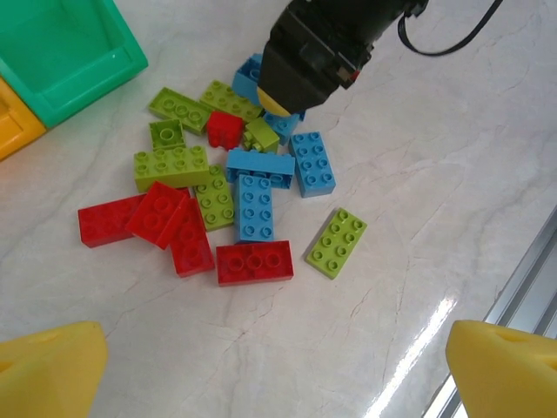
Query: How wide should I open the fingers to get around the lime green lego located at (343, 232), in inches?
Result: The lime green lego located at (343, 232): about 1.3 in.
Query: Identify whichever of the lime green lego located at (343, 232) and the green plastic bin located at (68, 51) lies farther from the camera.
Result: The green plastic bin is the more distant one.
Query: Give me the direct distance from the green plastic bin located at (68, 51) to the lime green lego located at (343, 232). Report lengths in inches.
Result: Around 14.4 in.
